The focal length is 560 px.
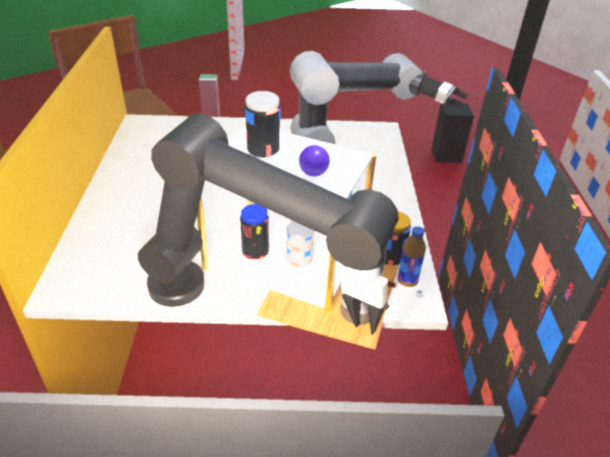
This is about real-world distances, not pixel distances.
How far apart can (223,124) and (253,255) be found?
0.755m

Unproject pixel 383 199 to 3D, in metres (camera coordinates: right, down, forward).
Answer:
(0.149, -0.056, 1.063)

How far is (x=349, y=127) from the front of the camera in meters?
2.054

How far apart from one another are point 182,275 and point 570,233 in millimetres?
954

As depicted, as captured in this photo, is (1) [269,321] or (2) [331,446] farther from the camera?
(1) [269,321]

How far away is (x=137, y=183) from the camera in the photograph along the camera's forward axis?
5.727 ft

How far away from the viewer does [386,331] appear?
236.6 cm

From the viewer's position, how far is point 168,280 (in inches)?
51.39

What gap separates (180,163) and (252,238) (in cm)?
40.5

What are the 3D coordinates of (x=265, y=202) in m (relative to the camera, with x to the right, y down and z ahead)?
(-0.076, -0.049, 1.064)

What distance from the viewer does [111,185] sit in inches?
68.25

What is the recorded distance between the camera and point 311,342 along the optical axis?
7.570 feet

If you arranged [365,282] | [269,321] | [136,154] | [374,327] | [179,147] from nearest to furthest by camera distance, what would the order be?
1. [179,147]
2. [365,282]
3. [374,327]
4. [269,321]
5. [136,154]

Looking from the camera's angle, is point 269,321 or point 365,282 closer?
point 365,282

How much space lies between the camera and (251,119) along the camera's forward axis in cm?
126.7

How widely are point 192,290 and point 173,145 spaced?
0.446m

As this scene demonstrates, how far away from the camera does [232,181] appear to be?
106.2cm
